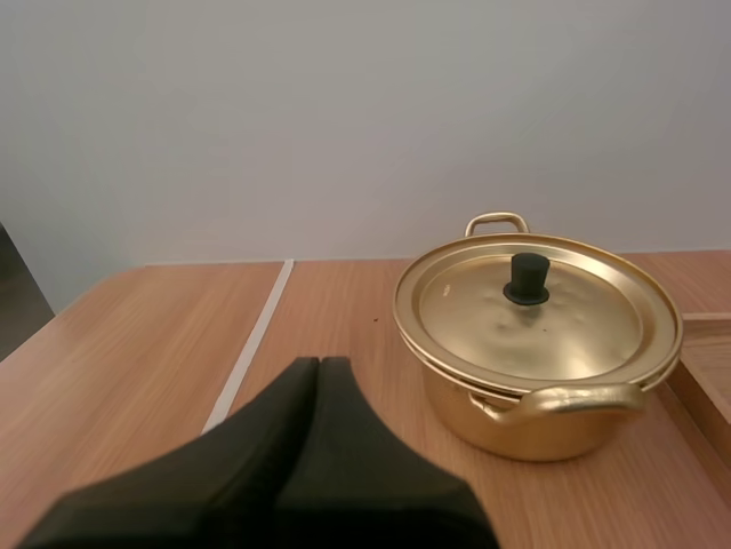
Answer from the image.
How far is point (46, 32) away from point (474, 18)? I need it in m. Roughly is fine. 0.39 meters
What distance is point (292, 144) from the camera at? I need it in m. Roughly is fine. 0.45 meters
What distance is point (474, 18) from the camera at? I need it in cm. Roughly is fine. 38 centimeters
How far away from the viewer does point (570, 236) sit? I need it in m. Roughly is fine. 0.48 meters
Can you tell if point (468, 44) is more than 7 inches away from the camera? Yes
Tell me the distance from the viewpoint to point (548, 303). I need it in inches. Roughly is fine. 11 inches
